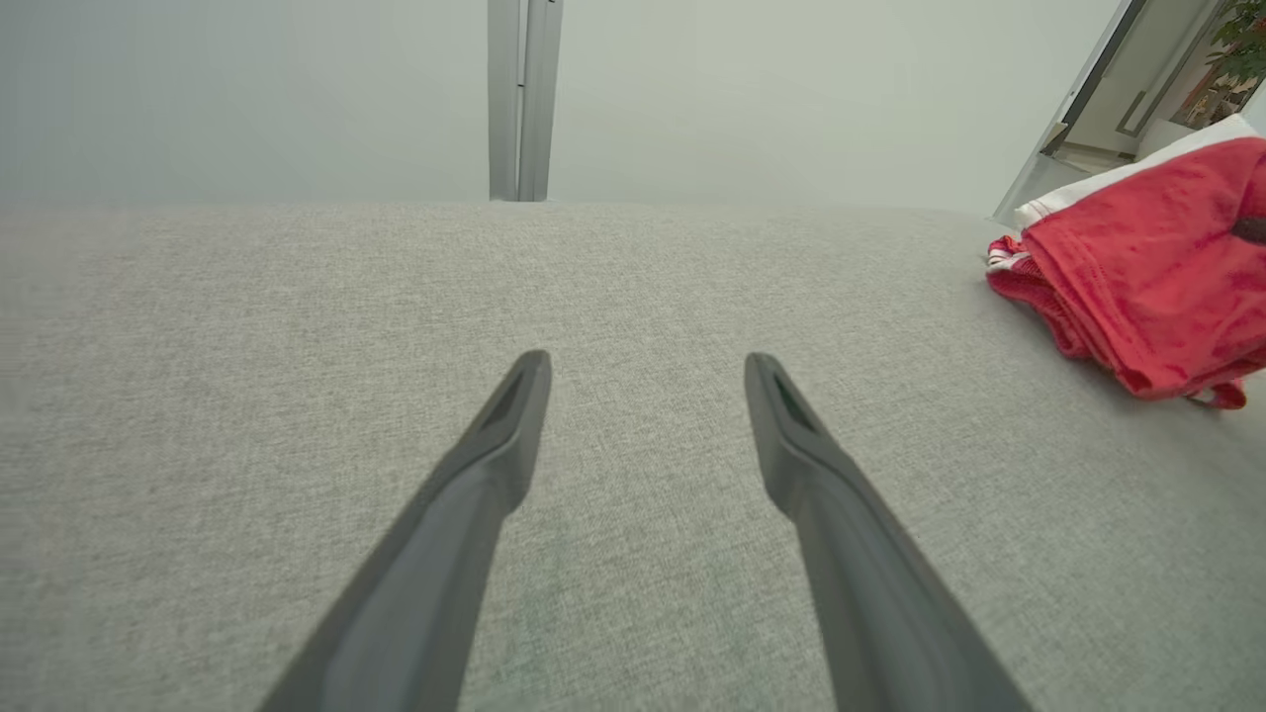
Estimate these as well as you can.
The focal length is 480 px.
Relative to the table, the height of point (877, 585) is 8.0 centimetres.
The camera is 13.4 centimetres above the table.
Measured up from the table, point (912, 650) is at 8.1 centimetres.
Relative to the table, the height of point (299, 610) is 0.0 centimetres.
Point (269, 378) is 0.0 centimetres above the table.
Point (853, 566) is 7.8 centimetres above the table.
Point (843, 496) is 7.9 centimetres above the table.
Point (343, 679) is 7.0 centimetres above the table.
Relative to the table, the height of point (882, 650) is 7.9 centimetres.
